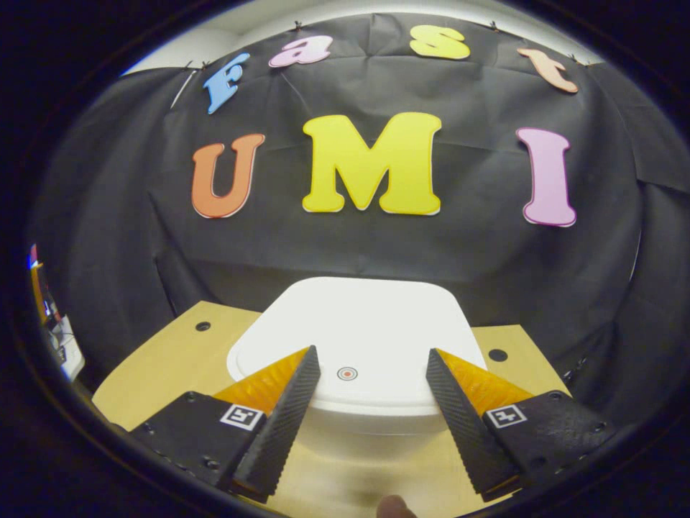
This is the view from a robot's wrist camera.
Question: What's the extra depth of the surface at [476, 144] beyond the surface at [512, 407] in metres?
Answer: Approx. 0.369 metres.

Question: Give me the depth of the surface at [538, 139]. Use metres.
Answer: Approx. 0.338 metres.

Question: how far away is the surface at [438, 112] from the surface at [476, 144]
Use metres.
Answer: Approx. 0.136 metres.

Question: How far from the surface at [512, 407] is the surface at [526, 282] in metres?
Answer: Approx. 0.592 metres.

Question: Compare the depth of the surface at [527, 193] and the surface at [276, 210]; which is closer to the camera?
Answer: The surface at [527, 193].

